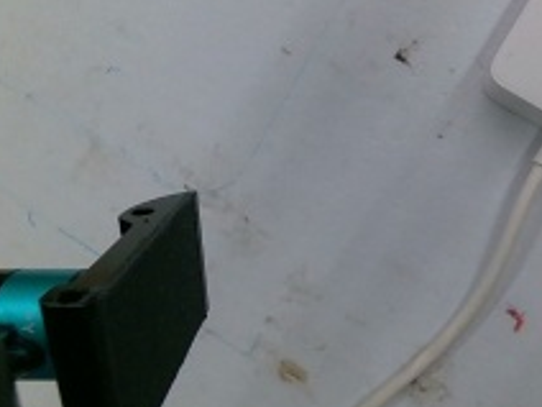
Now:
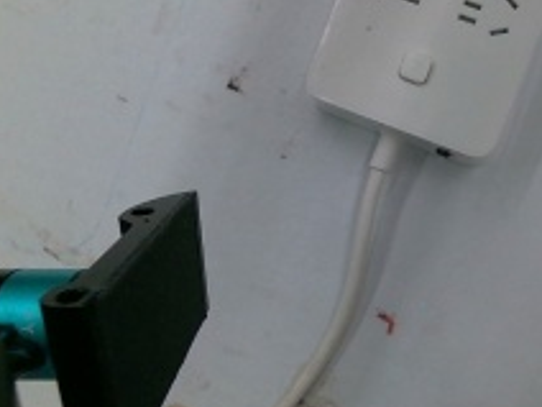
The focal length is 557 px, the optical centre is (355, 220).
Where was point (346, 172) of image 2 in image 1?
[501, 163]
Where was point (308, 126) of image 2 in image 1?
[470, 110]
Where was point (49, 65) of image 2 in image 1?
[219, 6]
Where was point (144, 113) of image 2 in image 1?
[306, 70]
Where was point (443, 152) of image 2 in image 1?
out of view
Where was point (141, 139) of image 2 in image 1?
[299, 95]
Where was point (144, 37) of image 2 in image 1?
out of view
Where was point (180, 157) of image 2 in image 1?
[334, 119]
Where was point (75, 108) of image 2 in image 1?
[237, 53]
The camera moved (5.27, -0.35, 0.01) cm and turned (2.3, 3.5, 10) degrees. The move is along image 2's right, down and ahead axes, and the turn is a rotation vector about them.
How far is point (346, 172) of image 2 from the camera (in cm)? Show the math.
Match in image 1: (501, 163)
Lens distortion: small
Corrected for the turn = (501, 163) rotated by (-2.3, -3.5, -10) degrees = (455, 165)
Disparity in x = 455 − 346 = 109 px
Pixels from centre = 455 − 355 = 100 px
Depth = (focal length × move right − pixels from centre × move ahead) ÷ disparity = (557 × 5.27 − 100 × 0.01) ÷ 109 = (2935.39 − 1) ÷ 109 = 2934.39 ÷ 109 = 26.9 cm
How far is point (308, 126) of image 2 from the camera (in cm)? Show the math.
Match in image 1: (470, 110)
Lens distortion: small
Corrected for the turn = (470, 110) rotated by (-2.3, -3.5, -10) degrees = (416, 119)
Disparity in x = 416 − 308 = 108 px
Pixels from centre = 416 − 355 = 61 px
Depth = (focal length × move right − pixels from centre × move ahead) ÷ disparity = (557 × 5.27 − 61 × 0.01) ÷ 108 = (2935.39 − 0.61) ÷ 108 = 2934.78 ÷ 108 = 27.2 cm
